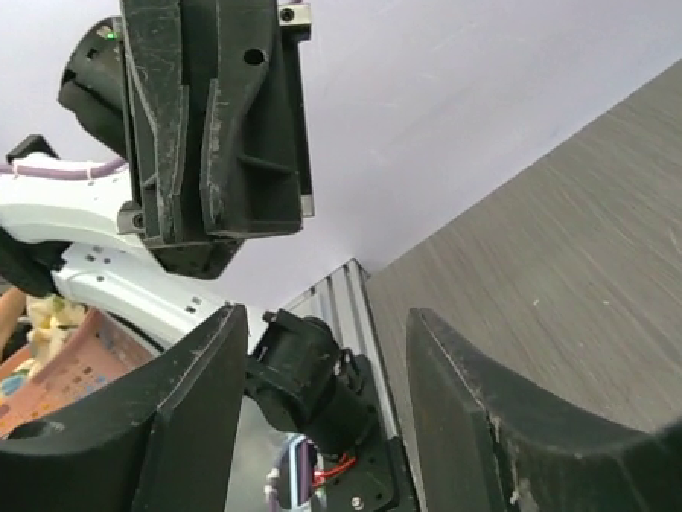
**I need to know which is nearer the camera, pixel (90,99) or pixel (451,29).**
Pixel (90,99) is nearer.

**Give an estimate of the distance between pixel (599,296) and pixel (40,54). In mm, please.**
About 656 mm, straight-line.

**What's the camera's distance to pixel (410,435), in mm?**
Somewhere near 552 mm.

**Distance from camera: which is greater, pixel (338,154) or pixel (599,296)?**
Pixel (338,154), I'd say.

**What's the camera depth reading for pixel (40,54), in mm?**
The camera is 685 mm from pixel (40,54).

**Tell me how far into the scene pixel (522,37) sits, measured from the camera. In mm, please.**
Somewhere near 720 mm.

